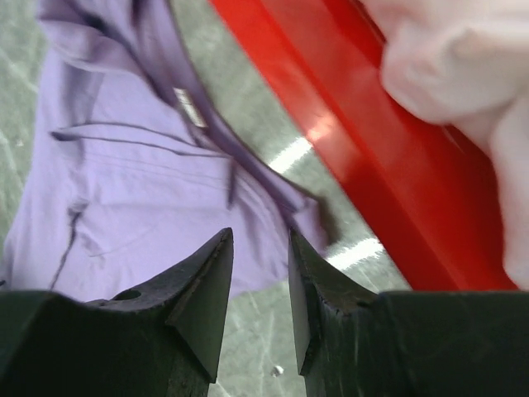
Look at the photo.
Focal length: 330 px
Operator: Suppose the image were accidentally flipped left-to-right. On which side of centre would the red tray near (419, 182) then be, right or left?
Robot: left
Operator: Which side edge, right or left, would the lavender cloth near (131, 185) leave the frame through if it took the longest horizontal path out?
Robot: right
